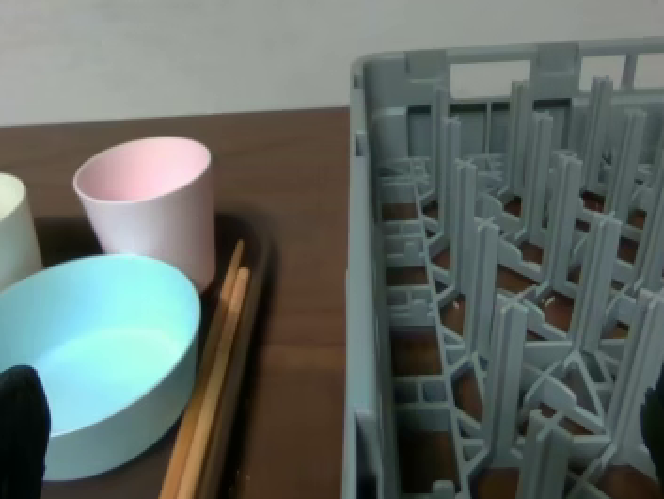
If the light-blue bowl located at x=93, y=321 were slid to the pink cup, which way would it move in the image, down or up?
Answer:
Up
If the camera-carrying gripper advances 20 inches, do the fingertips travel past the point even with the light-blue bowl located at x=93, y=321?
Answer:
Yes
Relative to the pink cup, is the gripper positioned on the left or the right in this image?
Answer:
Right
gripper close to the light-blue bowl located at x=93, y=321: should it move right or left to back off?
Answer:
Right
